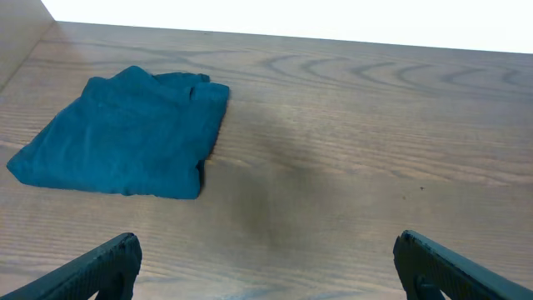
- Estimate the distance between the fingertips and the garment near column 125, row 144. Give it in mm.
- 401 mm.
